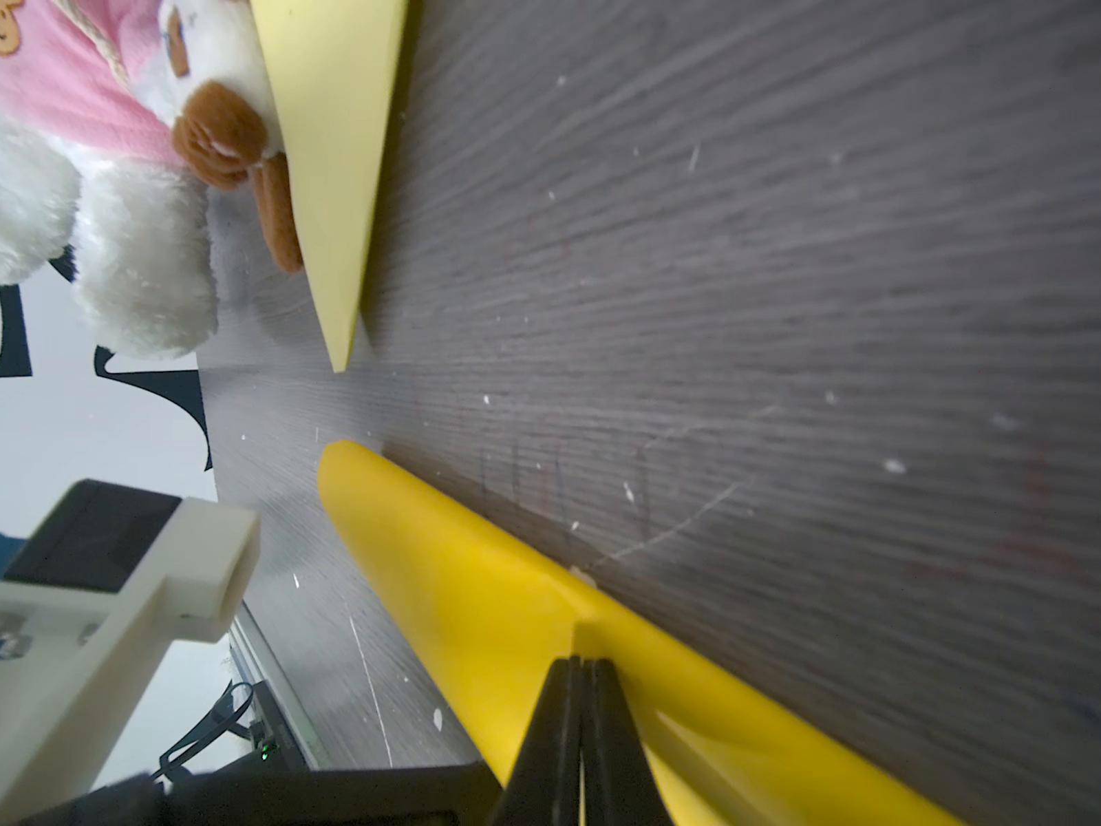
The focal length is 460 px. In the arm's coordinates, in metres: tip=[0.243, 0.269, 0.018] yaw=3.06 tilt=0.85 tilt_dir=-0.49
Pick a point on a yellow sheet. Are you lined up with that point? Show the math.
Yellow sheet: pixel (488, 609)
Where the gripper would land if lowered vertically: (621, 661)
Gap right in the image ≈ -0.037 m
Gap up in the image ≈ 0.000 m
Image right, in the arm's axes = (cos(yaw), sin(yaw)) = (cos(3.06), sin(3.06)) = (-0.997, 0.082)
Image up, in the arm's axes = (-sin(yaw), cos(yaw)) = (-0.082, -0.997)
Move = gap right × image right + gap up × image up = -0.037 × (-0.997, 0.082) + 0.000 × (-0.082, -0.997) = (0.037, -0.003) m
New position = tip + move = (0.243, 0.269) + (0.037, -0.003) = (0.280, 0.266) m
Length of the move = √(0.037² + (-0.003)²) = 0.037 m
Lined up (within 0.02 m)? 0.037 ≥ 0.02, so no
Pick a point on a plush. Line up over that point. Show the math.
Plush: pixel (126, 113)
Where the gripper would land if lowered vertically: (621, 661)
Gap right in the image ≈ -0.322 m
Gap up in the image ≈ 0.179 m
Image right, in the arm's axes = (cos(yaw), sin(yaw)) = (cos(3.06), sin(3.06)) = (-0.997, 0.082)
Image up, in the arm's axes = (-sin(yaw), cos(yaw)) = (-0.082, -0.997)
Move = gap right × image right + gap up × image up = -0.322 × (-0.997, 0.082) + 0.179 × (-0.082, -0.997) = (0.306, -0.205) m
New position = tip + move = (0.243, 0.269) + (0.306, -0.205) = (0.549, 0.064) m
Length of the move = √(0.306² + (-0.205)²) = 0.368 m
Lined up to begin with (within 0.02 m)? 0.368 ≥ 0.02, so no
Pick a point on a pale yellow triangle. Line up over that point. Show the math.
Pale yellow triangle: pixel (327, 44)
Where the gripper would land if lowered vertically: (621, 661)
Gap right in the image ≈ -0.102 m
Gap up in the image ≈ 0.144 m
Image right, in the arm's axes = (cos(yaw), sin(yaw)) = (cos(3.06), sin(3.06)) = (-0.997, 0.082)
Image up, in the arm's axes = (-sin(yaw), cos(yaw)) = (-0.082, -0.997)
Move = gap right × image right + gap up × image up = -0.102 × (-0.997, 0.082) + 0.144 × (-0.082, -0.997) = (0.090, -0.152) m
New position = tip + move = (0.243, 0.269) + (0.090, -0.152) = (0.333, 0.117) m
Length of the move = √(0.090² + (-0.152)²) = 0.177 m
Lined up to begin with (within 0.02 m)? 0.177 ≥ 0.02, so no
